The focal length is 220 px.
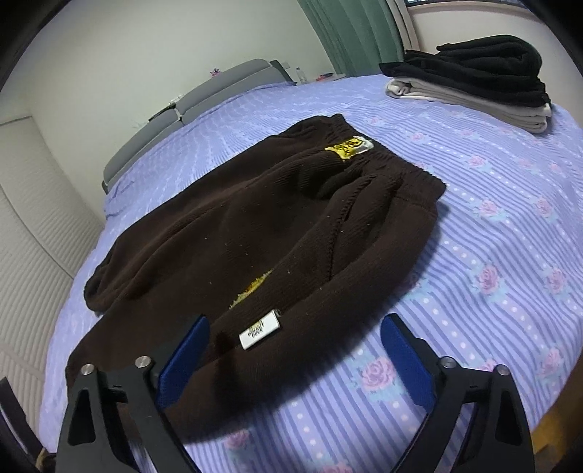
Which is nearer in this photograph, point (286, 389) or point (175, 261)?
point (286, 389)

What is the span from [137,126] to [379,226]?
7.568 ft

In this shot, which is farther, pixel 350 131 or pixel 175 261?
pixel 350 131

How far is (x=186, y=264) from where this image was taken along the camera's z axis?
0.20 metres

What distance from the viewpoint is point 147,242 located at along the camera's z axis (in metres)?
0.31

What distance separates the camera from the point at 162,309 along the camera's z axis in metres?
0.19

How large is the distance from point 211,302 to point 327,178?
147 mm

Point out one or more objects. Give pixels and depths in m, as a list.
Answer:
- pants (255,226): 0.190 m
- white tag (259,329): 0.115 m
- yellow waistband label (346,146): 0.199 m

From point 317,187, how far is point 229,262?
4.04 inches

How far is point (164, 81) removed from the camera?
1.35 meters

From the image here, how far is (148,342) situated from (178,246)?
103 mm

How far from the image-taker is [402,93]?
0.33m

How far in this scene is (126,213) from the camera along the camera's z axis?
2.197 feet

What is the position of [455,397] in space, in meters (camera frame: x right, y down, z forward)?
(0.050, 0.046, 0.044)

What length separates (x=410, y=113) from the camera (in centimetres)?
26.7

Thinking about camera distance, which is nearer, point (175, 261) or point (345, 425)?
point (345, 425)

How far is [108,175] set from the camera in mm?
1404

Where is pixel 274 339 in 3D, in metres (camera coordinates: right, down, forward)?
(-0.010, 0.047, 0.111)
